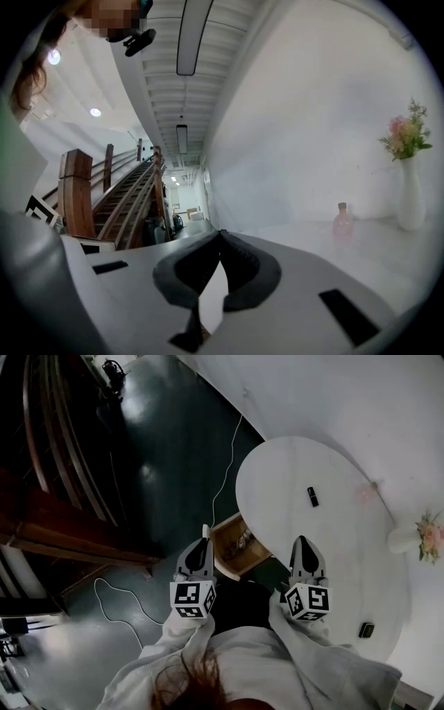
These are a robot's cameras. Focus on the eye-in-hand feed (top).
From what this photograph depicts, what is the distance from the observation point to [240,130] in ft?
3.388

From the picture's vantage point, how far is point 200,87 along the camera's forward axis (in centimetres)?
127.4

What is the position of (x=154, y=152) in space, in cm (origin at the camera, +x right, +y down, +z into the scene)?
(-157.0, -64.8, 219.8)

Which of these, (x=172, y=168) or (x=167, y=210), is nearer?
(x=167, y=210)

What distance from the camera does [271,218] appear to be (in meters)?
0.746

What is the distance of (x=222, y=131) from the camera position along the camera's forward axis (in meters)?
1.480

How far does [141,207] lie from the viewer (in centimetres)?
136.1

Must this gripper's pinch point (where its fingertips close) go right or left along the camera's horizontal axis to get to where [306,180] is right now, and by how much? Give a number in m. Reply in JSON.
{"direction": "right", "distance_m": 0.458}

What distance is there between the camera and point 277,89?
51.0 centimetres

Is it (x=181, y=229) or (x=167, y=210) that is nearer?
(x=167, y=210)

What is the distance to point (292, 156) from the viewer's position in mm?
535

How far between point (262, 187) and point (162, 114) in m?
2.083

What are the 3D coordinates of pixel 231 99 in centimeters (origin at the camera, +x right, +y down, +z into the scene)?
(12.2, -97.9, 110.8)

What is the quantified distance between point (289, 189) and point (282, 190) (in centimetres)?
5.6

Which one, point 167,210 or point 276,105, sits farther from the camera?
point 167,210

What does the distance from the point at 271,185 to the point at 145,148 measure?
6.817 metres

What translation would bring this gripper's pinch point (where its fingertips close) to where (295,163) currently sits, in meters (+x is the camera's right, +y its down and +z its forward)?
(0.430, -0.142, 0.419)

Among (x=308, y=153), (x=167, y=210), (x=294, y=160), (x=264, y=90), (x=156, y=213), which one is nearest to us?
(x=308, y=153)

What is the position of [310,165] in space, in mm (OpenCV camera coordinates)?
(453, -72, 437)

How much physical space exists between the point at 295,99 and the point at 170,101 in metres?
1.802

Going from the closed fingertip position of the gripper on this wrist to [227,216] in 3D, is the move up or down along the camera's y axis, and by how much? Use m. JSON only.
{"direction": "down", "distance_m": 0.574}

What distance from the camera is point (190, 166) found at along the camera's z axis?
13.018 feet

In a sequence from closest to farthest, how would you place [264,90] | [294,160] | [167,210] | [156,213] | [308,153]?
[308,153], [294,160], [264,90], [156,213], [167,210]

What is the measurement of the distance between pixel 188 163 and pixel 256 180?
3.524 meters

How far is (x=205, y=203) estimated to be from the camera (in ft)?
12.388

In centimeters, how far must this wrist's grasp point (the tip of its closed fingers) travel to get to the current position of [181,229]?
356.0

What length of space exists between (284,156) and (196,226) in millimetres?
3430
